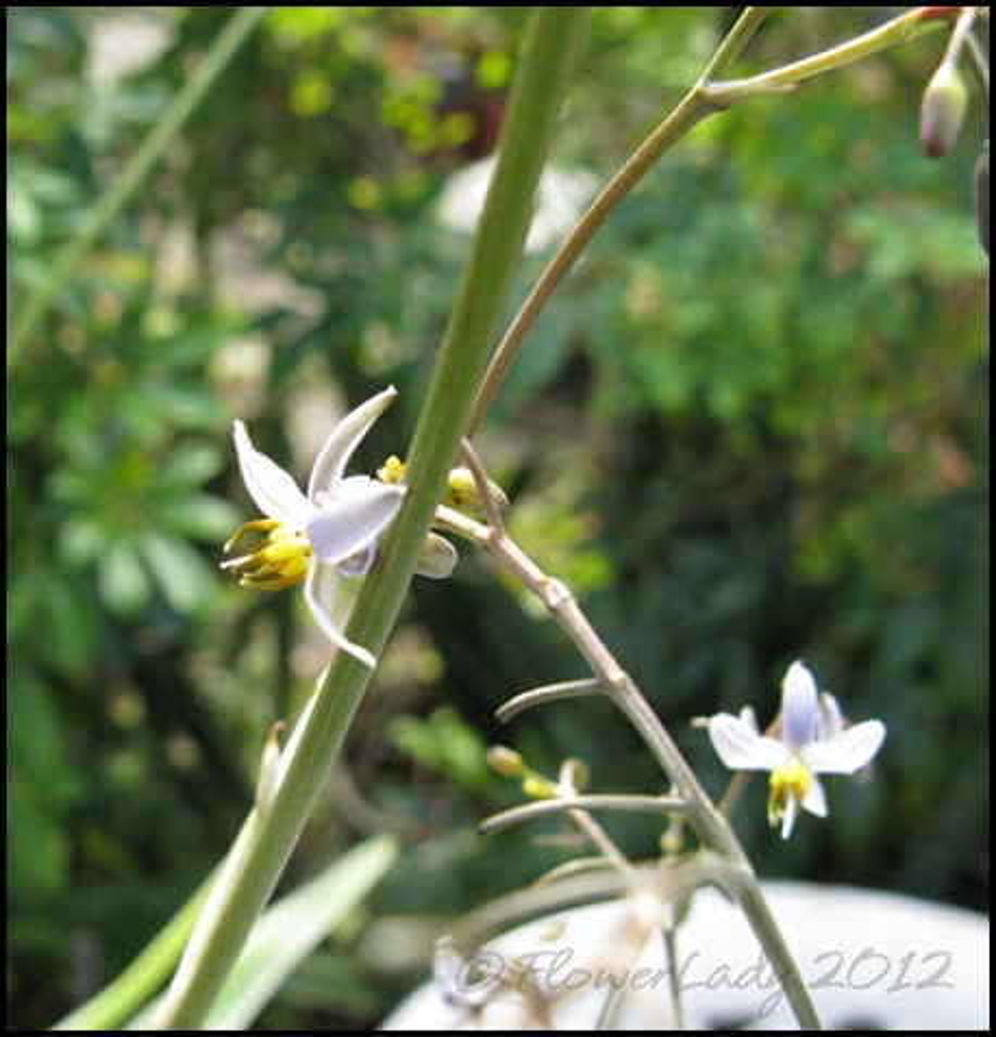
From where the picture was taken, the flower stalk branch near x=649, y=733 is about 19.0 centimetres away.
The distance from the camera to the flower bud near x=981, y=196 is 18.2 centimetres.
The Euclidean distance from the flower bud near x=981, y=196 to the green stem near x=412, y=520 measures 5.2 centimetres.
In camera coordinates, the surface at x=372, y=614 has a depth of 17.2 centimetres.
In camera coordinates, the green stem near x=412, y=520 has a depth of 17.1 centimetres.
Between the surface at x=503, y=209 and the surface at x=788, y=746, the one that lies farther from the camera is the surface at x=788, y=746.
